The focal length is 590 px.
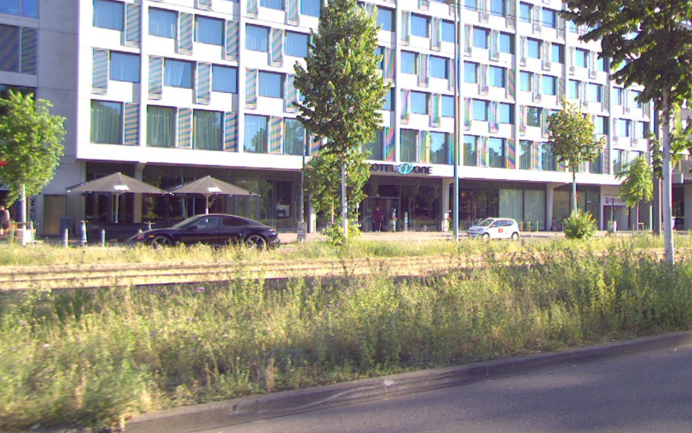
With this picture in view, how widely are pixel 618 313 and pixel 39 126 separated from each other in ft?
86.8

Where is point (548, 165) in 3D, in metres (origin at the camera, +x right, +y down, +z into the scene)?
(17.76, -4.24, 49.92)

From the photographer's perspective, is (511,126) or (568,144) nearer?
(568,144)

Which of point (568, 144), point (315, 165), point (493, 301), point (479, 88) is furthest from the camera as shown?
point (479, 88)

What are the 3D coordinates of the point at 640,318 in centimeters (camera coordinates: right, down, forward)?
(342, 113, 658)

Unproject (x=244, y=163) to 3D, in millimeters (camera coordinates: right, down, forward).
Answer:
(-6764, -3421, 40202)

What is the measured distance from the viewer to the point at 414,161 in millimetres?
43508

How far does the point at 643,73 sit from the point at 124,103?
1276 inches

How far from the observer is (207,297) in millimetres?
8143

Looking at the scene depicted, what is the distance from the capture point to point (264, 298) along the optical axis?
8089 mm

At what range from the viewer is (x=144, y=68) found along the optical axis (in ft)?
117

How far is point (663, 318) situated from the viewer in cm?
653

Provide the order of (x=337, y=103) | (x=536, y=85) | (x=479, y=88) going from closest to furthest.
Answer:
(x=337, y=103)
(x=479, y=88)
(x=536, y=85)

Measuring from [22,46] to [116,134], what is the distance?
22.3ft

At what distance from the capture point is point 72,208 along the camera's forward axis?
35861 mm

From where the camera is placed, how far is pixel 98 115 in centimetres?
3500

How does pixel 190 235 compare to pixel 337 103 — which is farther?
pixel 190 235

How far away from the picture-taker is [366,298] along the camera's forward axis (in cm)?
659

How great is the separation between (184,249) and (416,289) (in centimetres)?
959

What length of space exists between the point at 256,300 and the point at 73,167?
104ft

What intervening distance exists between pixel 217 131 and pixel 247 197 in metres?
11.9

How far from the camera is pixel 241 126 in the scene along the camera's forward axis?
125 ft

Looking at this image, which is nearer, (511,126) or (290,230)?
(290,230)
